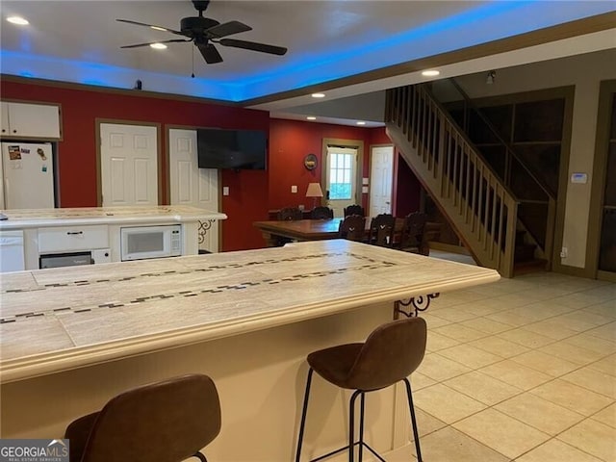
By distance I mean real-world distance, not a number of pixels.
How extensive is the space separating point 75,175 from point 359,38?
3887 millimetres

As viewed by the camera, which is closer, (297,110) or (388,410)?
(388,410)

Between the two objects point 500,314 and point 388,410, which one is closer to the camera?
point 388,410

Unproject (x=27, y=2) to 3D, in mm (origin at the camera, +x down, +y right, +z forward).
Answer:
(-1795, -2203, 3602)

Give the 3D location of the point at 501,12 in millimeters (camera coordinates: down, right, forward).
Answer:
(-1739, 1547, 3660)

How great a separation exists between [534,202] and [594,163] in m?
1.02

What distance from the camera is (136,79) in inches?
244

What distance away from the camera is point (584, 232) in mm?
6117

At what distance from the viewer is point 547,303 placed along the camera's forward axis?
4906 millimetres

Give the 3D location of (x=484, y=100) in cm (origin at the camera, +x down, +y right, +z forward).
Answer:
(-211, 285, 741)

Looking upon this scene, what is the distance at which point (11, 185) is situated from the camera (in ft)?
17.8

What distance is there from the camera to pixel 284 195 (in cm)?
865

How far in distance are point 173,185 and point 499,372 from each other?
4897 mm

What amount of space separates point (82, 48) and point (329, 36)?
2.73 meters

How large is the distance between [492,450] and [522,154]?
5.67 meters

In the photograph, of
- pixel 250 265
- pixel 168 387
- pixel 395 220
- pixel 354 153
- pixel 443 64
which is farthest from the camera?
pixel 354 153

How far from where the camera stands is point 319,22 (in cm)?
404

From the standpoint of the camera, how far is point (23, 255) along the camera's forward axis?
10.2 ft

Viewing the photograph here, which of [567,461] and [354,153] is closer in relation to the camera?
[567,461]

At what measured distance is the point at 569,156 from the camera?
625 centimetres

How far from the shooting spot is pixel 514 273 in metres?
6.13

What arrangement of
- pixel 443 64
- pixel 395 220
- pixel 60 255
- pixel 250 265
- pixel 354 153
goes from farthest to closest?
pixel 354 153 → pixel 395 220 → pixel 443 64 → pixel 60 255 → pixel 250 265

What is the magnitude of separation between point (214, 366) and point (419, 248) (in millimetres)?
4391
